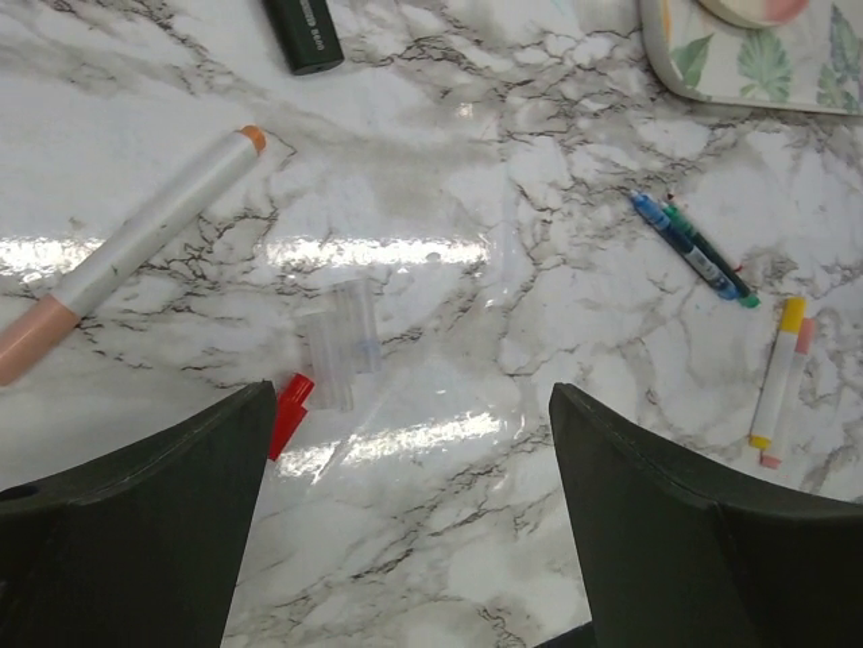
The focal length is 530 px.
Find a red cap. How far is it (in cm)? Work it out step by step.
Pixel: (289, 408)
Opposite edges: (277, 458), (301, 374)
Size in pixels = √((301 − 277)² + (458 − 374)²) = 87 px
Real size ≈ 3.3 cm
Distance = focal length × real size / size in pixels = 530 × 3.3 / 87 = 20.1 cm
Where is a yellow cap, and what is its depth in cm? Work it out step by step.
Pixel: (796, 307)
Opposite edges: (789, 331), (798, 297)
Size in pixels = √((798 − 789)² + (331 − 297)²) = 35 px
Real size ≈ 2.8 cm
Distance = focal length × real size / size in pixels = 530 × 2.8 / 35 = 42.4 cm
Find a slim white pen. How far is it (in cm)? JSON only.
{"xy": [34, 334], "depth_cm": 16.6}
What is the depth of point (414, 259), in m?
0.25
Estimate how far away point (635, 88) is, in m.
0.32
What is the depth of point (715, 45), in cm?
35.7
